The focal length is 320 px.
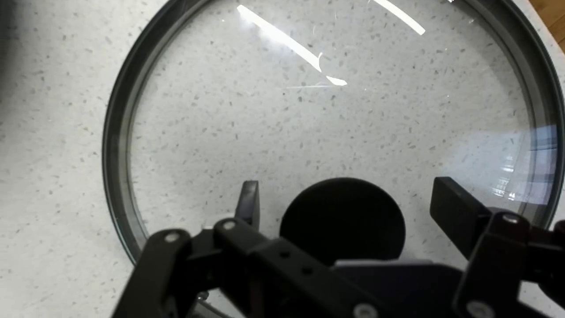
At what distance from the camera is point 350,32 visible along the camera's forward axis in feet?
0.605

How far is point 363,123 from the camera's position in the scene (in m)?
0.200

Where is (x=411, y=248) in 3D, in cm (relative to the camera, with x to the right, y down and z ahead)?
(8.8, 6.5, 22.6)

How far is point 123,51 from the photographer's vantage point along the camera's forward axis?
190 millimetres

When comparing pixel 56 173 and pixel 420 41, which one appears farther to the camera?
pixel 56 173

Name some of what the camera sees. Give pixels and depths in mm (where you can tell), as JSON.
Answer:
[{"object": "black knob", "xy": [342, 220], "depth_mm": 149}, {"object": "round glass lid", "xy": [308, 123]}]

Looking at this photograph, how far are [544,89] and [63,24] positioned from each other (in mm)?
284

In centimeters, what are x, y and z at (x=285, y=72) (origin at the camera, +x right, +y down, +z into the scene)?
(0.0, -4.9, 19.2)

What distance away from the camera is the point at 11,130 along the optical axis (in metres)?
0.206

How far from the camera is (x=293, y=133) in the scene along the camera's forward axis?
0.203 meters

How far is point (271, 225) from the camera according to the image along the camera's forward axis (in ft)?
0.729

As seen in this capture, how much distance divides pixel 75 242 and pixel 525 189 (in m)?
0.309

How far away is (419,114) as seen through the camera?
0.648 ft

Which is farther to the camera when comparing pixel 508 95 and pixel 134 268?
pixel 508 95

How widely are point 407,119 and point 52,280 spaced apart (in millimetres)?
277

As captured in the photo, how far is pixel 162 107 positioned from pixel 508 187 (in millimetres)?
228

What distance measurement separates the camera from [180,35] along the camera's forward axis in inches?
7.34

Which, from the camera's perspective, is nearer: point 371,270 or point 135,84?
point 371,270
